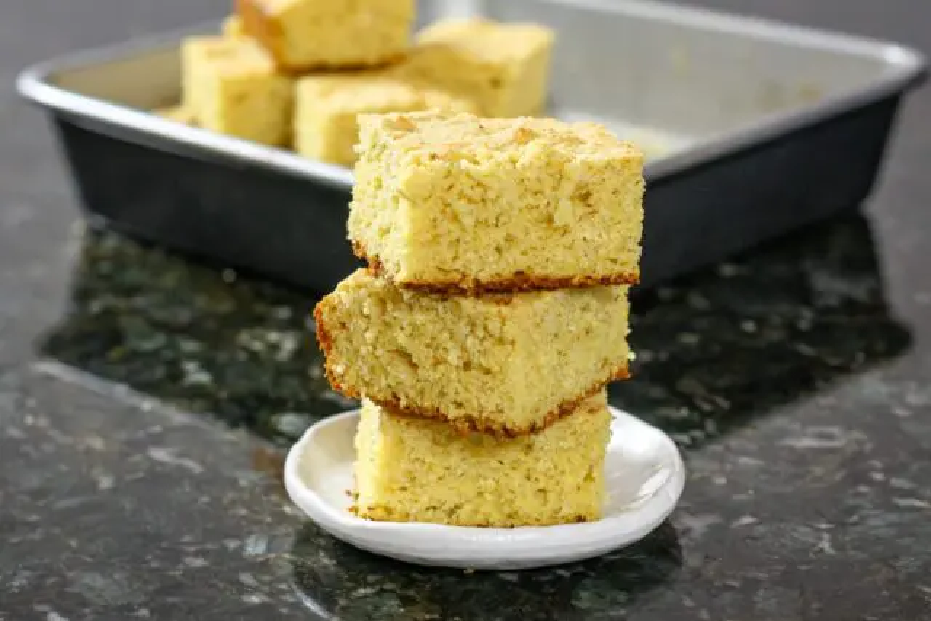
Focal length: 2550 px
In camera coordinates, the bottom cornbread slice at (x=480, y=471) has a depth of 66.7 cm.
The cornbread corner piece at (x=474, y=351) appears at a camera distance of 64.6 cm.
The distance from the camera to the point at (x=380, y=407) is 66.7 cm.
